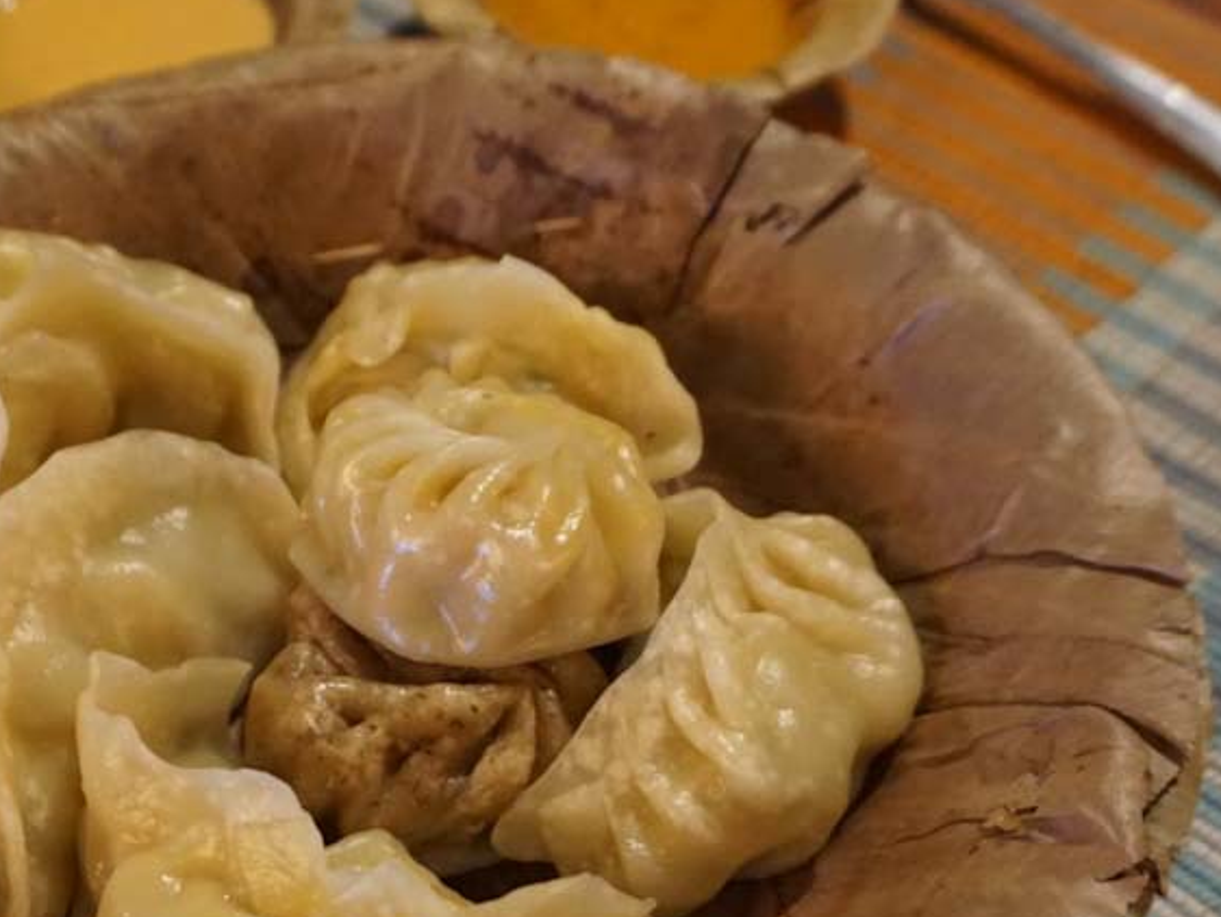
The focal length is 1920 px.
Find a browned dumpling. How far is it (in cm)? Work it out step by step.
Location: (407, 733)
Opposite edges: (244, 713), (557, 755)
Apparent size = √((557 - 244)² + (755 - 713)²) = 316 px
Physical size ≈ 3.7 cm
Depth = focal length × physical size / apparent size = 1920 × 3.7 / 316 = 22.5 cm
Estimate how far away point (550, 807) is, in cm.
22.3
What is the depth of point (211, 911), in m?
0.21
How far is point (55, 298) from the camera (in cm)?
23.9
